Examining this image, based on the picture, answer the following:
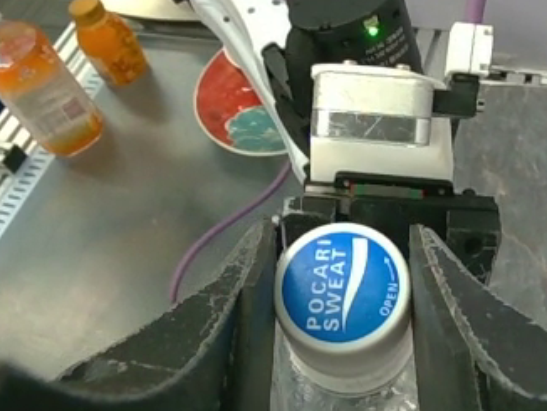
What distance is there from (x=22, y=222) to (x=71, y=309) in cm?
14.7

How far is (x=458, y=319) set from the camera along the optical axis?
0.303 ft

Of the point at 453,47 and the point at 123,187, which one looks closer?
the point at 453,47

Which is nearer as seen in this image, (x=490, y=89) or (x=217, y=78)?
(x=490, y=89)

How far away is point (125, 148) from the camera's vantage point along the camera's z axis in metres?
0.821

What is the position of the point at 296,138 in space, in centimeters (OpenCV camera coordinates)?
(1.4, -4.1, 40.2)

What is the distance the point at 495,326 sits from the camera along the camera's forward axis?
89mm

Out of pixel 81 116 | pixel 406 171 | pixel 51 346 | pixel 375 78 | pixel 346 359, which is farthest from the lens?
pixel 81 116

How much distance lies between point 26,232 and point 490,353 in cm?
77.5

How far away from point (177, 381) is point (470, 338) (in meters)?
0.038

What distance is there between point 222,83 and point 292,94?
446 mm

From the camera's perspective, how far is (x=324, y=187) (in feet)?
0.908

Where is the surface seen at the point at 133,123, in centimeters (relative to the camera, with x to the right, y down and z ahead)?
(-17.3, -10.4, 84.1)

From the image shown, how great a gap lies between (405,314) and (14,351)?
65.7cm

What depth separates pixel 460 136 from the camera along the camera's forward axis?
27.71 inches

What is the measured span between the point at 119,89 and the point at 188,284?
0.323 metres

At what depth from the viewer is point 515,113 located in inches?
27.57

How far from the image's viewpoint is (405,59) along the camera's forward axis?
30.7cm

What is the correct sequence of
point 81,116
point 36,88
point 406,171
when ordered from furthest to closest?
1. point 81,116
2. point 36,88
3. point 406,171

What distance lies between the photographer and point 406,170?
0.865 ft

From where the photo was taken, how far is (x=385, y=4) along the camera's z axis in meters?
0.291

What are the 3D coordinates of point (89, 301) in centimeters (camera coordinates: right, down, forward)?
(-18.8, 9.7, 71.5)
